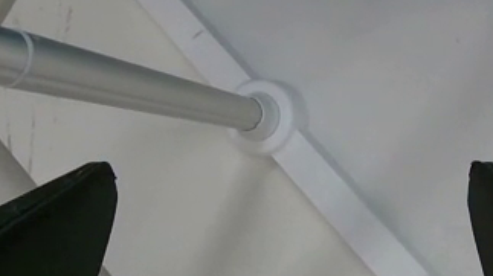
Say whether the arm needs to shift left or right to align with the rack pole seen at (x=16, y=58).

Left

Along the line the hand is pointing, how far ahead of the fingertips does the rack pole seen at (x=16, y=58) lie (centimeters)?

Around 7.3 centimeters

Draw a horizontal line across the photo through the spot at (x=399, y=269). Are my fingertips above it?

Yes

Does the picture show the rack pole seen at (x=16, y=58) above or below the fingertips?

Above

